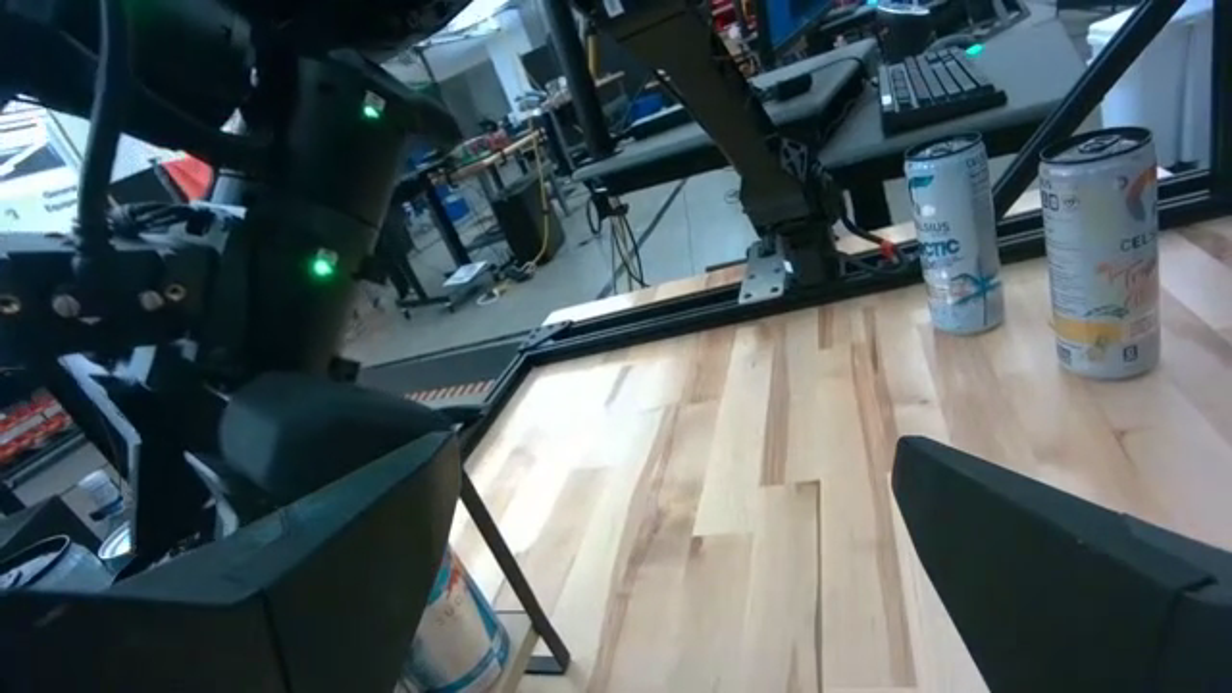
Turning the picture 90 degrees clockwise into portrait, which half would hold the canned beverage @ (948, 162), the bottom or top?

bottom

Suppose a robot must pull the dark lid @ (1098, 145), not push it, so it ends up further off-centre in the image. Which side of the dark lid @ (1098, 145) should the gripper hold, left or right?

right

